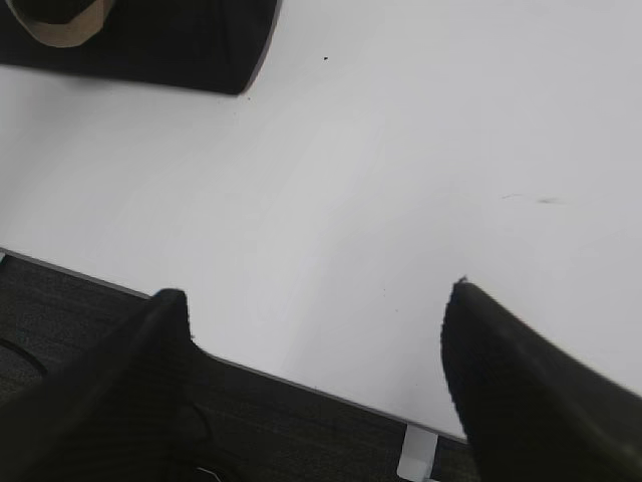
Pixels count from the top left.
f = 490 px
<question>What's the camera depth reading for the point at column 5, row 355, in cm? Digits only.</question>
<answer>110.5</answer>
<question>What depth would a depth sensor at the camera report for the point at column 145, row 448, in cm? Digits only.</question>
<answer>9.3</answer>
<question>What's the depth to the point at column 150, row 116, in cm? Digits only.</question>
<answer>40.1</answer>
